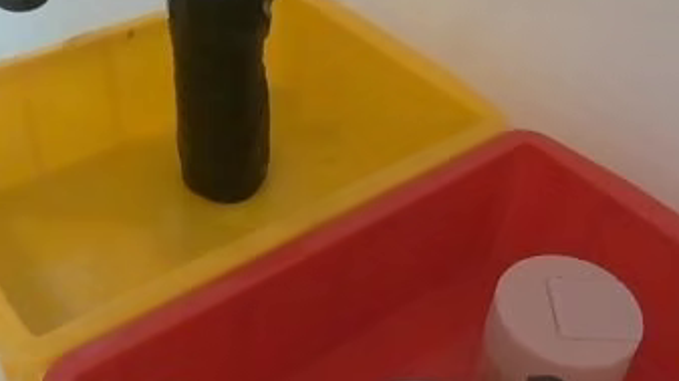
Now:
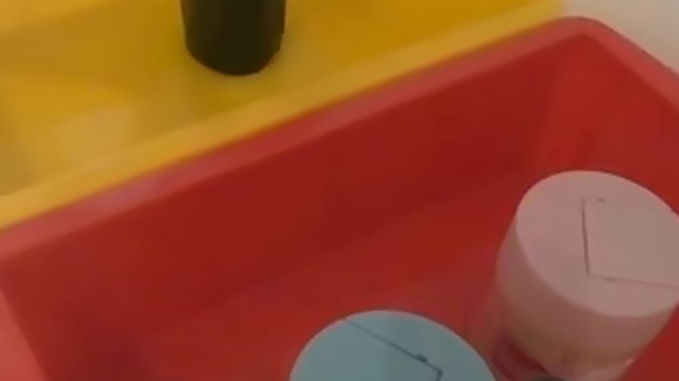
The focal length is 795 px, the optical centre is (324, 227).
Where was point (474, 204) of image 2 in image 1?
[452, 293]
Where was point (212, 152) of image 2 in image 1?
[238, 269]
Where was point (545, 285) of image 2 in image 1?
[526, 349]
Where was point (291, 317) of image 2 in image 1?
out of view
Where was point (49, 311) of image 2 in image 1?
out of view
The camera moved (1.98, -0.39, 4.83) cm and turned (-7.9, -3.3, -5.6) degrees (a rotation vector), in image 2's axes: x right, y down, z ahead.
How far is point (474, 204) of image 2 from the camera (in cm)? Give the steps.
Match in image 1: (452, 293)
Lens distortion: small
Without the rotation = (452, 293) rotated by (7.9, 3.3, 5.6) degrees = (497, 198)
Shift in x = 497 - 474 = 23 px
Pixels from centre = 497 - 324 = 173 px
Depth = (focal length * move right - pixels from centre * move ahead) / shift = (795 * 1.98 - 173 * 4.83) / 23 = (1574.1 - 835.59) / 23 = 738.51 / 23 = 32.1 cm
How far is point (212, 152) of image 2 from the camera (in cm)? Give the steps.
Match in image 1: (238, 269)
Lens distortion: small
Without the rotation = (238, 269) rotated by (7.9, 3.3, 5.6) degrees = (286, 153)
Shift in x = 286 - 212 = 74 px
Pixels from centre = 286 - 324 = -38 px
Depth = (focal length * move right - pixels from centre * move ahead) / shift = (795 * 1.98 - (-38) * 4.83) / 74 = (1574.1 - (-183.54)) / 74 = 1757.64 / 74 = 23.8 cm
